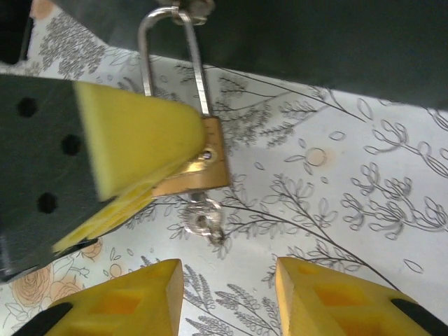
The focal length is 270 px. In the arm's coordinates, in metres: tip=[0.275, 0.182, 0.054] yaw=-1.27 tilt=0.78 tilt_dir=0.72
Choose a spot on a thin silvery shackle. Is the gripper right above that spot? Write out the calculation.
Thin silvery shackle: pixel (172, 52)
Where the gripper would land: (261, 262)
Error right in the image ≈ -0.046 m
Error up in the image ≈ 0.122 m
Image right, in the arm's axes = (cos(yaw), sin(yaw)) = (cos(-1.27), sin(-1.27)) = (0.296, -0.955)
Image up, in the arm's axes = (-sin(yaw), cos(yaw)) = (0.955, 0.296)
Move = error right × image right + error up × image up = -0.046 × (0.296, -0.955) + 0.122 × (0.955, 0.296) = (0.103, 0.080) m
Goal = tip + move = (0.275, 0.182) + (0.103, 0.080) = (0.378, 0.262) m
Length of the move = √(0.103² + 0.080²) = 0.130 m
Lined up (within 0.02 m)? 0.130 ≥ 0.02, so no
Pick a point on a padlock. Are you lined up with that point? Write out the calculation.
Padlock: pixel (205, 166)
Where the gripper would land: (261, 262)
Error right in the image ≈ -0.005 m
Error up in the image ≈ 0.036 m
Image right, in the arm's axes = (cos(yaw), sin(yaw)) = (cos(-1.27), sin(-1.27)) = (0.296, -0.955)
Image up, in the arm's axes = (-sin(yaw), cos(yaw)) = (0.955, 0.296)
Move = error right × image right + error up × image up = -0.005 × (0.296, -0.955) + 0.036 × (0.955, 0.296) = (0.033, 0.015) m
Goal = tip + move = (0.275, 0.182) + (0.033, 0.015) = (0.308, 0.197) m
Length of the move = √(0.033² + 0.015²) = 0.036 m
Lined up (within 0.02 m)? 0.036 ≥ 0.02, so no
